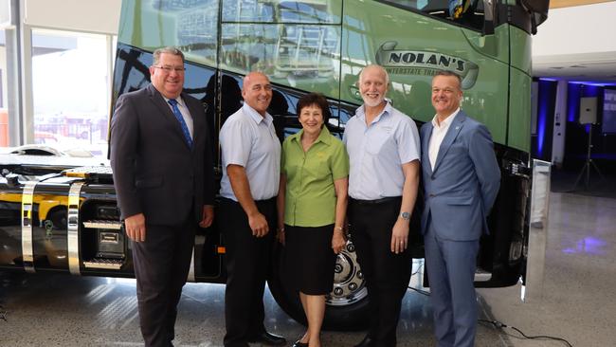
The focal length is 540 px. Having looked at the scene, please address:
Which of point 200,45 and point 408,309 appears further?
point 408,309

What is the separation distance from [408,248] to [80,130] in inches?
330

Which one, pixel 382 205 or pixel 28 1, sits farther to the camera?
pixel 28 1

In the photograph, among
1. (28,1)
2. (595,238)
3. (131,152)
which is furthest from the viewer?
(28,1)

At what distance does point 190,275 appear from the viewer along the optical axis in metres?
2.96

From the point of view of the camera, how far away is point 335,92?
2789 millimetres

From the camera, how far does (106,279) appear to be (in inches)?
161

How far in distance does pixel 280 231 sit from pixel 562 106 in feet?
48.9

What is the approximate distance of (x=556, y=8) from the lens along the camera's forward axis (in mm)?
9383

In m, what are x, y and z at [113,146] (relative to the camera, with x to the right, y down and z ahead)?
(-0.83, -0.11, 2.29)

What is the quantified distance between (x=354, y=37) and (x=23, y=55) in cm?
799

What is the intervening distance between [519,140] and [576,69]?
10061 millimetres

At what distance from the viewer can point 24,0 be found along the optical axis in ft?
27.7

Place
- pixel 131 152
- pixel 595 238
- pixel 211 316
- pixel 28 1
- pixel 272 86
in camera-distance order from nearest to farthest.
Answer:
pixel 131 152, pixel 272 86, pixel 211 316, pixel 595 238, pixel 28 1

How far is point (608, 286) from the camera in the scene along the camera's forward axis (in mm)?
4352

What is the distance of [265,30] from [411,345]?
1.91 metres

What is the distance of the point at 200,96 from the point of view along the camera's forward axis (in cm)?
284

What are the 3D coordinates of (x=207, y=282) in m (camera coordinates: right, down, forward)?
(-0.56, 0.60, 3.00)

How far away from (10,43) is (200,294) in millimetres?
7300

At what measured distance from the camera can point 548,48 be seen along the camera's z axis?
978 centimetres

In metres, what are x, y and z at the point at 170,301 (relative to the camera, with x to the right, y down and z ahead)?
(-0.67, 0.62, 2.60)

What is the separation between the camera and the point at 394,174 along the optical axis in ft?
8.30

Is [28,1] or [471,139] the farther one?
[28,1]
